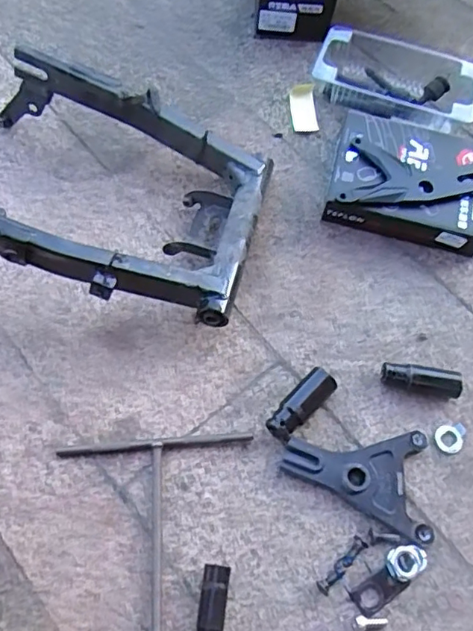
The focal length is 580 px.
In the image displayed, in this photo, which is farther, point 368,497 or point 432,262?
point 432,262

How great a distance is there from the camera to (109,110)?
633 mm

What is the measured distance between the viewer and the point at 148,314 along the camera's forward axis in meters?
0.603

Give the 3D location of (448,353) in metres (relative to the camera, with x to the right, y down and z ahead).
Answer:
(0.219, 0.039, 0.606)

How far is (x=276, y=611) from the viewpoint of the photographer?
500 millimetres

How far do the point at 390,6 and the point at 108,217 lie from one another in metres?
0.525

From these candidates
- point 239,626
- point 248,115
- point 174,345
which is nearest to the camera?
point 239,626

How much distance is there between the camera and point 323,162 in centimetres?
69.8

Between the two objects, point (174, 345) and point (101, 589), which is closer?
point (101, 589)

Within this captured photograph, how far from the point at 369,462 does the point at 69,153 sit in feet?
1.561

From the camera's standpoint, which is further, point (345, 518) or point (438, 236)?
point (438, 236)

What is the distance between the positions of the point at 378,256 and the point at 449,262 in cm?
8.0

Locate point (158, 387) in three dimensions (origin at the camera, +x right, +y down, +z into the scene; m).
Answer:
(-0.076, 0.070, 0.573)

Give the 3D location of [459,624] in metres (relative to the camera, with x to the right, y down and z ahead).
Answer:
(0.188, 0.259, 0.504)

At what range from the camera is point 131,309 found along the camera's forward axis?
60.3cm

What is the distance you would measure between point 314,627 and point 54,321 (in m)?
0.369

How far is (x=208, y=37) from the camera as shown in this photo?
775 millimetres

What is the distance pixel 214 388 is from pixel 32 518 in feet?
0.645

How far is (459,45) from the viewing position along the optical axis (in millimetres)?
788

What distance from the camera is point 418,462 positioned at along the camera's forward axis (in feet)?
1.831

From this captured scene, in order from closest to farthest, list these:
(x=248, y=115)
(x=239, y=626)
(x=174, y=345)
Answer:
1. (x=239, y=626)
2. (x=174, y=345)
3. (x=248, y=115)

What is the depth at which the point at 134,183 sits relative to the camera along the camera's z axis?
664 mm

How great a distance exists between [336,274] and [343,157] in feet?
0.454
